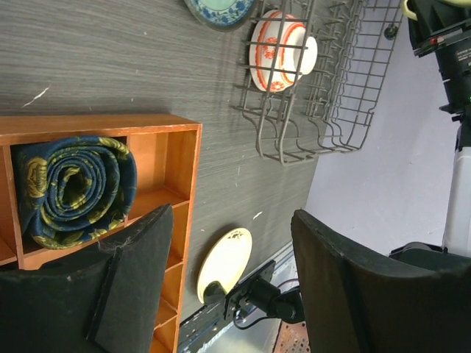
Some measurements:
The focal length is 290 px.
To grab the wooden tray @ (x=163, y=141), do I steer left or right?
[a] left
[b] right
a
With a tolerance of 1 inch, is the gripper pointed at the bowl @ (x=267, y=29)?
[a] Yes
[b] No
b
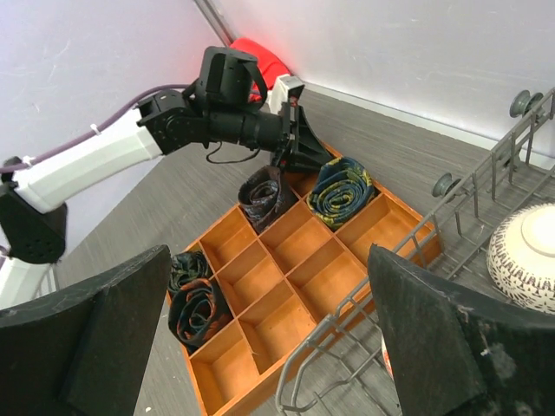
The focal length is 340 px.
To grab the bowl @ (x=521, y=253), do I steer left or right?
[a] left
[b] right
b
